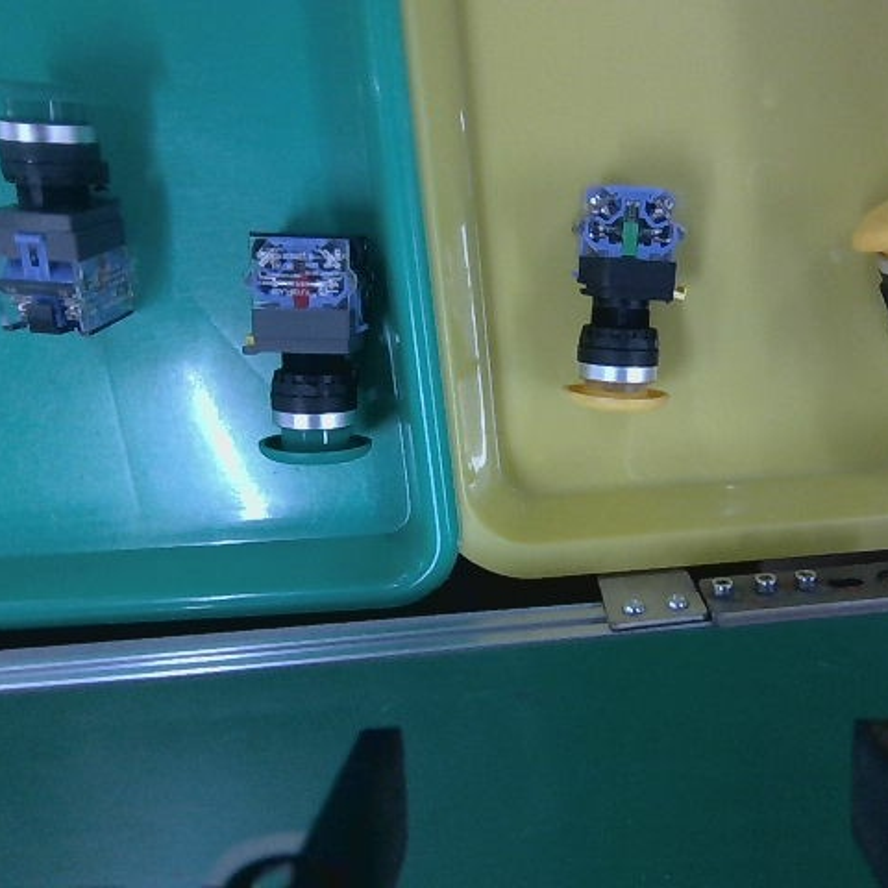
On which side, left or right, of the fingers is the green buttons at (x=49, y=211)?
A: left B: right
A

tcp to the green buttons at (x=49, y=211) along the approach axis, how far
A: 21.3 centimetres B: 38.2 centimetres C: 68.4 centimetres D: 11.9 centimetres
D

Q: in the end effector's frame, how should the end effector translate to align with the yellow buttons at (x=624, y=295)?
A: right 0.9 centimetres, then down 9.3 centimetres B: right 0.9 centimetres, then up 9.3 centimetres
B

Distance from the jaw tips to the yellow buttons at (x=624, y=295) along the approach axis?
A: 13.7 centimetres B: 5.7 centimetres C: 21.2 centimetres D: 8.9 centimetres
A

